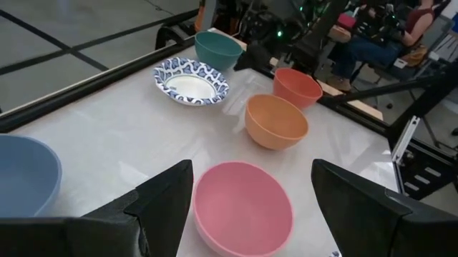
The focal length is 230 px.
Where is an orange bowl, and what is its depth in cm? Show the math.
Location: (275, 121)
Endpoints: (246, 109), (302, 137)
Span in pixels = √((302 − 246)² + (137 − 109)²) = 63 px
Actual span ≈ 14.4 cm
Depth = focal length × actual span / span in pixels = 230 × 14.4 / 63 = 52.6 cm
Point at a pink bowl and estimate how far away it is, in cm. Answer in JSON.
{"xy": [242, 204], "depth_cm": 36.9}
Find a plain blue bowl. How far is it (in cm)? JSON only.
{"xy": [31, 168], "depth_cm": 30.8}
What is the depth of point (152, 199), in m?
0.07
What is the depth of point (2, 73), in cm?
144.0
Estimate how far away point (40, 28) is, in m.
1.90
